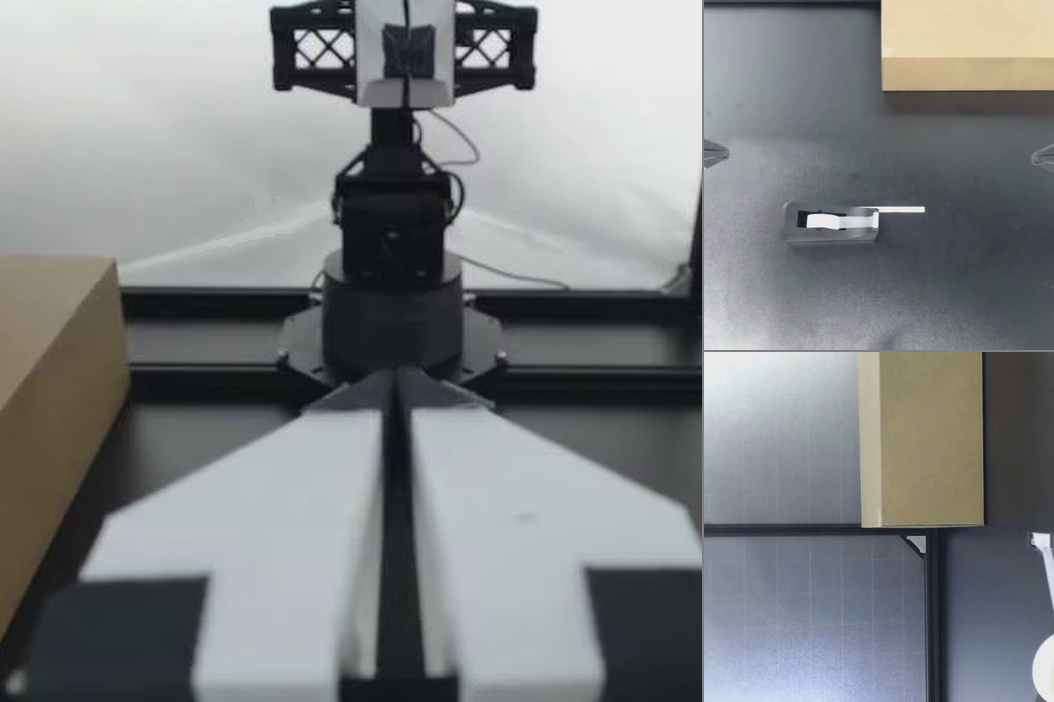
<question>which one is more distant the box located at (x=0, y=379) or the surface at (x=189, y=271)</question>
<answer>The surface at (x=189, y=271).</answer>
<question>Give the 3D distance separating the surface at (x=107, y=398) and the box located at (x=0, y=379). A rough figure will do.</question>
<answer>~7in.</answer>
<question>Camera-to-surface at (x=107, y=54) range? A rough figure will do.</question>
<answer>~37in.</answer>
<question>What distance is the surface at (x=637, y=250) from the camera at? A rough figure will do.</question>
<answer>~40in.</answer>
